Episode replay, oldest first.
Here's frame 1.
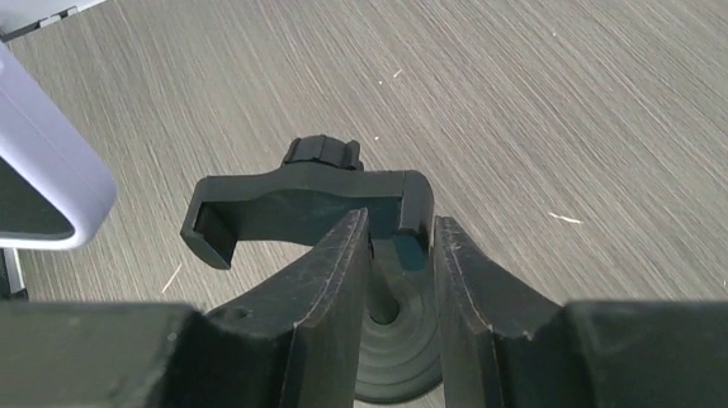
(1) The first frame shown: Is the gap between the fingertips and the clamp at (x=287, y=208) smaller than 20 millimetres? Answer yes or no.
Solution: No
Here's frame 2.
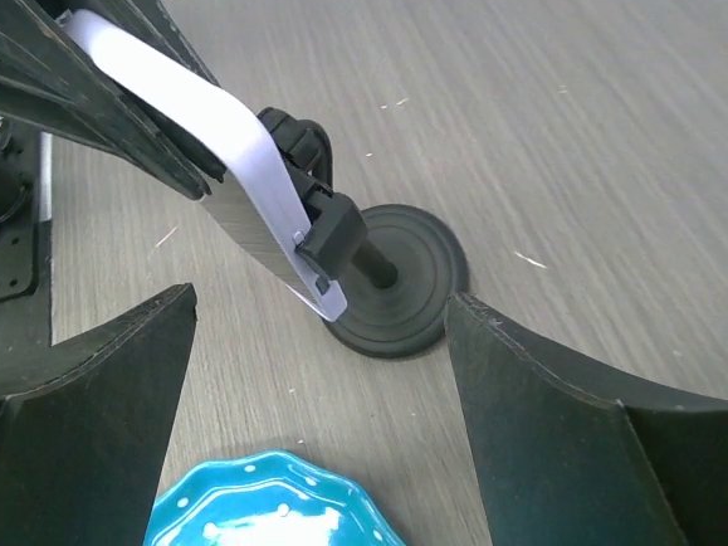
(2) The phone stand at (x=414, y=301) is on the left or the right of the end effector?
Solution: My answer: right.
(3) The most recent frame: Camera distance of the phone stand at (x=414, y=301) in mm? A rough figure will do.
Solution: 352 millimetres from the camera.
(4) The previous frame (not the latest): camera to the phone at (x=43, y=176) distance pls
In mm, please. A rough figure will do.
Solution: Estimated at 75 millimetres.
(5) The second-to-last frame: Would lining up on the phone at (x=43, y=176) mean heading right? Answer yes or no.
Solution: No
